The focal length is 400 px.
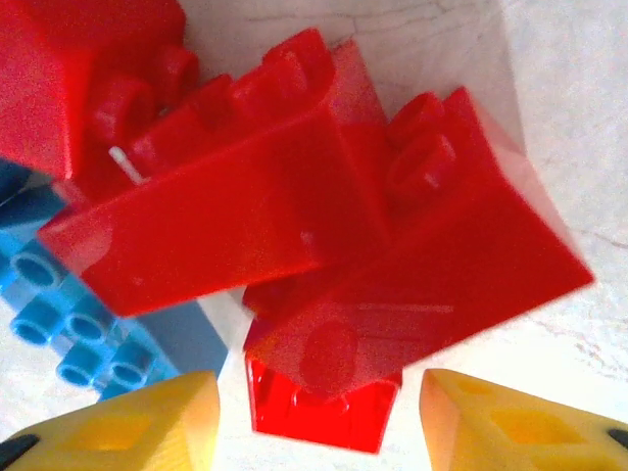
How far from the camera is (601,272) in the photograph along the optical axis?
0.083 m

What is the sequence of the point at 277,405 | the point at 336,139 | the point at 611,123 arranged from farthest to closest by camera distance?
1. the point at 277,405
2. the point at 611,123
3. the point at 336,139

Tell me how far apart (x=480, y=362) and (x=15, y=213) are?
115mm

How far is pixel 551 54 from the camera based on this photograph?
6.1 centimetres

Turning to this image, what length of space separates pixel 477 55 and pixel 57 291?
9.1 centimetres

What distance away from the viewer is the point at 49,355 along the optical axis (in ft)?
0.460

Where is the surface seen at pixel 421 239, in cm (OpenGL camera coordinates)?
(1.3, 0.0, -4.7)

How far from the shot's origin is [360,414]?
8.8 cm

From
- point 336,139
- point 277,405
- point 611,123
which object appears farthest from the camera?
point 277,405

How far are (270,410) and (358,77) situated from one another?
0.075 metres

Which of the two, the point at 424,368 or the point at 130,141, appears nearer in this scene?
the point at 130,141

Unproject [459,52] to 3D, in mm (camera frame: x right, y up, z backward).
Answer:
(23, 29, -63)

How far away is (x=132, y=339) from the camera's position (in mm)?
92

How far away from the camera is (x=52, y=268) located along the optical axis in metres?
0.073

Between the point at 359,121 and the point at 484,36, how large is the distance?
28 millimetres

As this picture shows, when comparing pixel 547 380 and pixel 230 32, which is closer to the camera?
pixel 230 32

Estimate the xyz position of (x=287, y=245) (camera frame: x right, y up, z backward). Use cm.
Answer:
(-0.3, -0.1, -5.0)

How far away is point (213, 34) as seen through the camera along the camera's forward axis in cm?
6.7

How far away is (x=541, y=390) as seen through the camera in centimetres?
10.8

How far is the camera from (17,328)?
8.8cm

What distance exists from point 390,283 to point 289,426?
0.061 m

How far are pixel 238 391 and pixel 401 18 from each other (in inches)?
4.67

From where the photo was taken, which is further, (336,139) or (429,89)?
(429,89)
